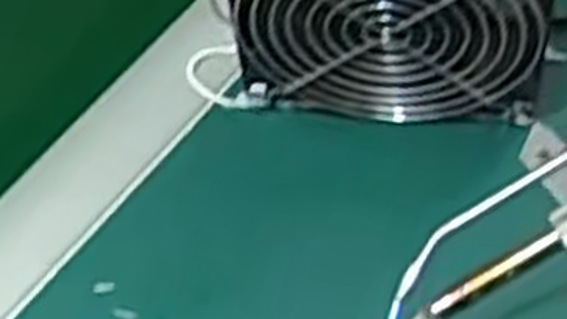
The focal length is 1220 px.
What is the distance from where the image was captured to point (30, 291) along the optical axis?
48.5 cm

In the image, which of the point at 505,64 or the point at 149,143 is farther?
the point at 149,143

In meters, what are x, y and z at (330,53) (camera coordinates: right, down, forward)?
(0.018, -0.040, 0.468)

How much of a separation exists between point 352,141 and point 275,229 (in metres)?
0.052

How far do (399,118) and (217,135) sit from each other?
0.076m

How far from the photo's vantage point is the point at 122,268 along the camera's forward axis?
1.574 feet

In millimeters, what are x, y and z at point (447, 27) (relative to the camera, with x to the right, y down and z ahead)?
(60, -48, 445)

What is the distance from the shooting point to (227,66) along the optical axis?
1.696 feet

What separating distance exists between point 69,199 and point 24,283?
3.9 cm

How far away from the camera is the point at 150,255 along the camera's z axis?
481 millimetres

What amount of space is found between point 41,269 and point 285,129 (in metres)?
0.114

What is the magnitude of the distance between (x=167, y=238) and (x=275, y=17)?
0.098 metres

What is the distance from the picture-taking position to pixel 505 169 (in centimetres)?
48.6

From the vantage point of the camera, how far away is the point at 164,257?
0.479 m

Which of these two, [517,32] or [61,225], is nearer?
[517,32]

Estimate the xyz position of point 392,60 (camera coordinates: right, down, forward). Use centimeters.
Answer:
(4.2, -3.8, 46.9)

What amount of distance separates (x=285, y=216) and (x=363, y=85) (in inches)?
2.39

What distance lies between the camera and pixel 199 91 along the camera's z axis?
519 millimetres

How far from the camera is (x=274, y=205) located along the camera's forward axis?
486 millimetres

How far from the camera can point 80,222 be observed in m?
0.501

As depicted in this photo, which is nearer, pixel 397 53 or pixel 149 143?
pixel 397 53
